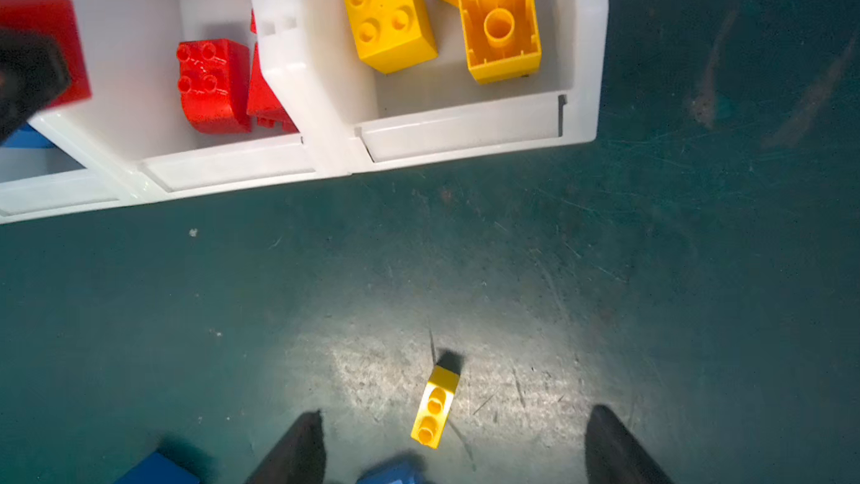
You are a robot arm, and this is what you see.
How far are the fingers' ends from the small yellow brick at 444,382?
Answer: Distance is 0.140 metres.
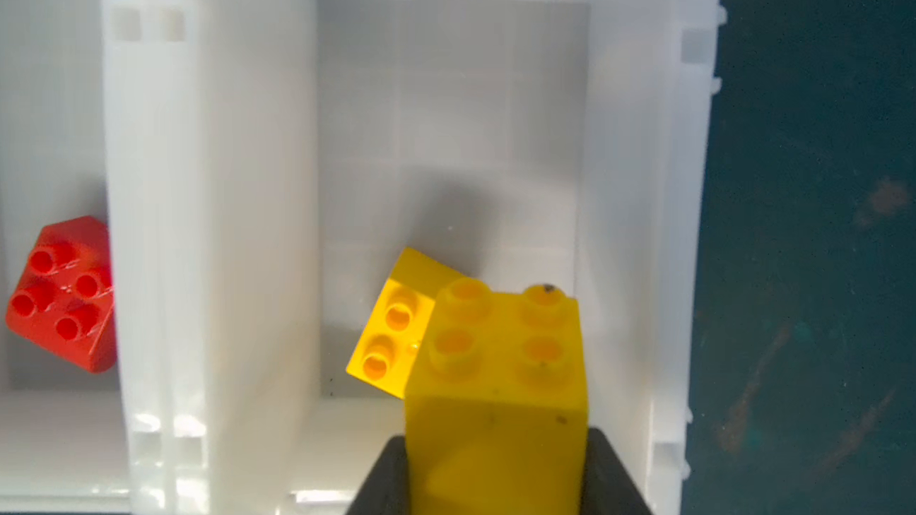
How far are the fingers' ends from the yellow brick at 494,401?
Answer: Distance is 0.022 metres.
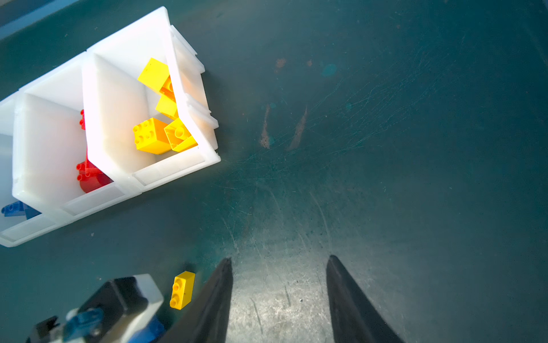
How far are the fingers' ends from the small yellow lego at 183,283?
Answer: Distance is 0.199 metres.
